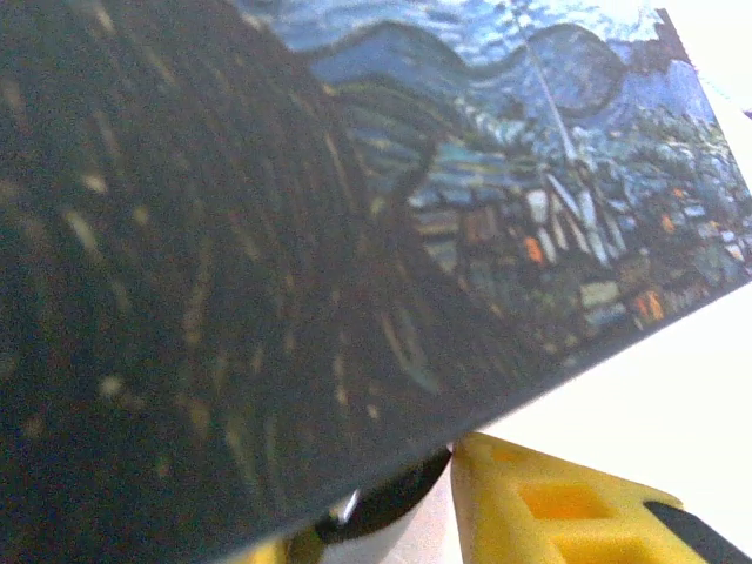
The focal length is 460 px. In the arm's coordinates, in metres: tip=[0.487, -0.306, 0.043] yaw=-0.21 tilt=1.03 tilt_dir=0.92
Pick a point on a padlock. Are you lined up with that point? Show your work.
Padlock: at (395, 503)
Where the gripper would land if lowered vertically: (327, 462)
Gap right in the image ≈ 0.002 m
Gap up in the image ≈ -0.009 m
Image right, in the arm's axes = (cos(yaw), sin(yaw)) = (cos(-0.21), sin(-0.21)) = (0.978, -0.208)
Image up, in the arm's axes = (-sin(yaw), cos(yaw)) = (0.208, 0.978)
Move = gap right × image right + gap up × image up = 0.002 × (0.978, -0.208) + (-0.009) × (0.208, 0.978) = (0.000, -0.009) m
Target = tip + move = (0.487, -0.306) + (0.000, -0.009) = (0.487, -0.315) m
Distance to move = √(0.000² + (-0.009)²) = 0.009 m
Lined up (within 0.02 m)? 0.009 < 0.02, so yes
